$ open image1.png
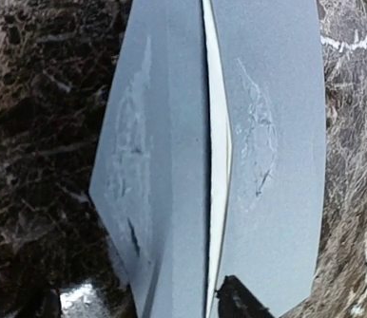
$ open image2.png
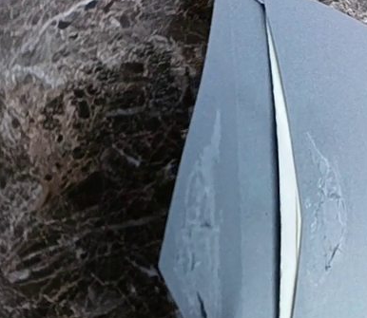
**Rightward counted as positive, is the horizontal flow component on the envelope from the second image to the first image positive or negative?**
Negative

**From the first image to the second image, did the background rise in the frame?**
No

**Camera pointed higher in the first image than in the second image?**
No

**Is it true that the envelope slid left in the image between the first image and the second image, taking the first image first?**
No

